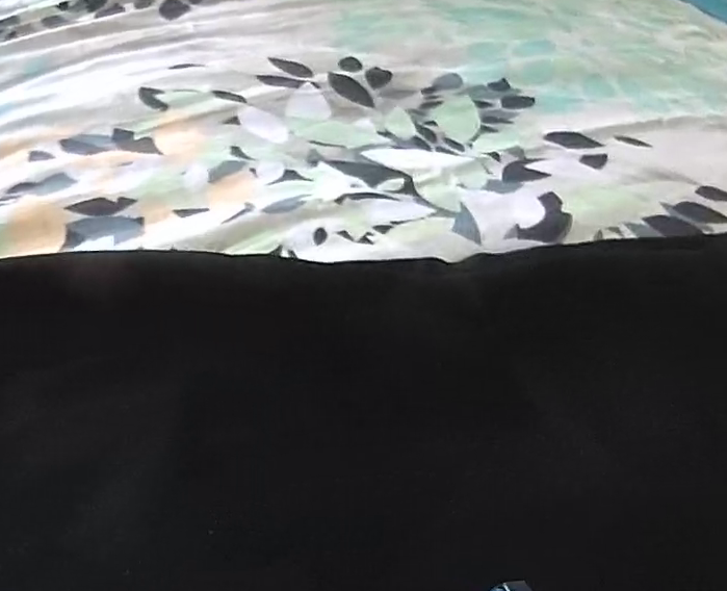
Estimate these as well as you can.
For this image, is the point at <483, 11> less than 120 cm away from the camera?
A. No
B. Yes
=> B. Yes
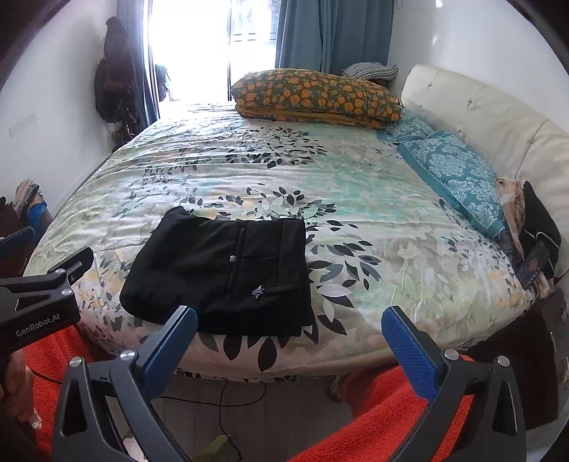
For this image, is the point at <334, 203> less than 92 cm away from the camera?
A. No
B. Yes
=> B. Yes
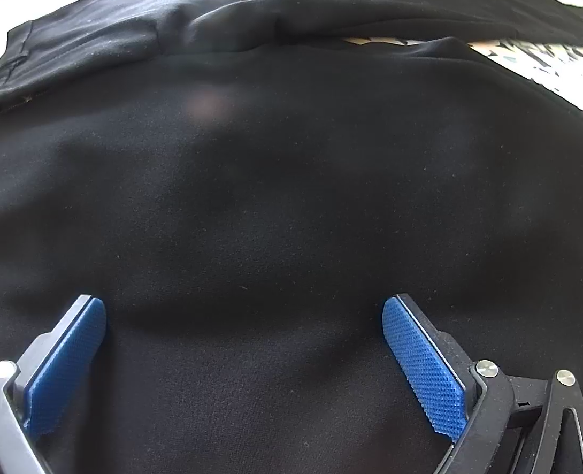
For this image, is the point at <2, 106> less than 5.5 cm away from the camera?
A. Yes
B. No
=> B. No
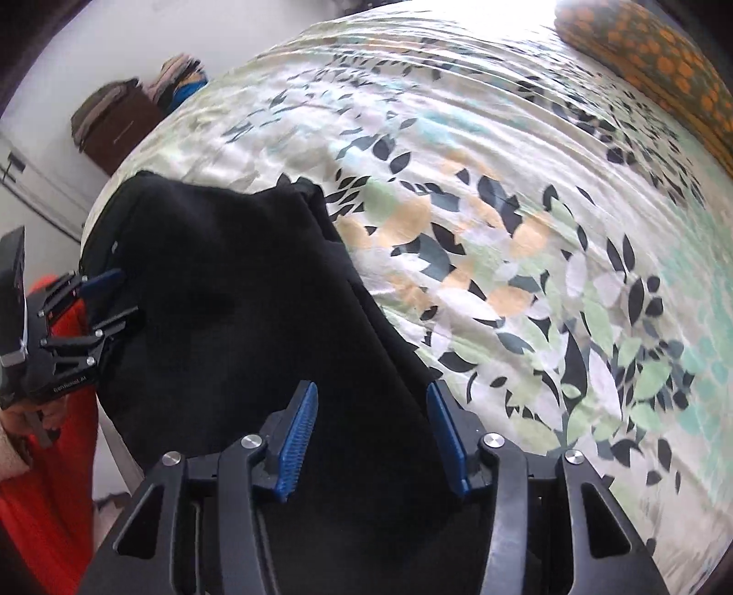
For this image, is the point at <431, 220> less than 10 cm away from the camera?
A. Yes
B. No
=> B. No
